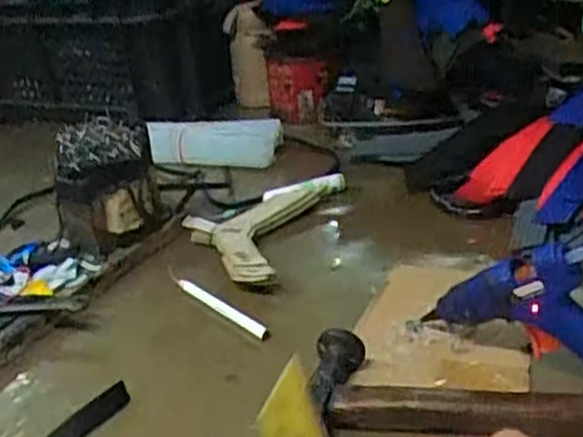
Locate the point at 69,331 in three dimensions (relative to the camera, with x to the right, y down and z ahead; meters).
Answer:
(-0.177, 0.090, 0.587)

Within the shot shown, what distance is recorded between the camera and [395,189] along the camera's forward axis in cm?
79.8

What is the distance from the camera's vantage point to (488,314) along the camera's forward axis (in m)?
0.490

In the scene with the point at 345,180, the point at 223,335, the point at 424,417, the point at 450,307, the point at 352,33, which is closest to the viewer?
the point at 424,417

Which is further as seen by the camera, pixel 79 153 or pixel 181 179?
pixel 181 179

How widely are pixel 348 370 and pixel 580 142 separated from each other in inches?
12.80

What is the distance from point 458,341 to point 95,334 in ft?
0.917

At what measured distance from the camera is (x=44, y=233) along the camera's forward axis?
0.797m

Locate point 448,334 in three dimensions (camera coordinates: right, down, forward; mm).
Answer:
(111, 82, 528)

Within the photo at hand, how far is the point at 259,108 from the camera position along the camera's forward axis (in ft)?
3.550

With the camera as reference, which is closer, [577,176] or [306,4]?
[577,176]

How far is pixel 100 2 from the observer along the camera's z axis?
3.095 feet

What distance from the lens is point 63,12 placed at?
0.979m

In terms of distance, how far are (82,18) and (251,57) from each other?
0.234m

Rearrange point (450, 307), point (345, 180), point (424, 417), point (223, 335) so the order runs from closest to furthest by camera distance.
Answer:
point (424, 417) → point (450, 307) → point (223, 335) → point (345, 180)

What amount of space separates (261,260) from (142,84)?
0.475 m

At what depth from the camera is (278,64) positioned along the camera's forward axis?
1.018 m

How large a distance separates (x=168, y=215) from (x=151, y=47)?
0.333 m

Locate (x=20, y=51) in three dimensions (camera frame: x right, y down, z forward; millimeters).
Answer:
(-384, -236, 1040)

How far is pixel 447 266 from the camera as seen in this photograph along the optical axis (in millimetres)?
615

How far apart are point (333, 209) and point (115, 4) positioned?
16.34 inches

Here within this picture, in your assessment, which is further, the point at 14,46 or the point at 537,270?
the point at 14,46

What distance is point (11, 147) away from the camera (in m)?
1.161
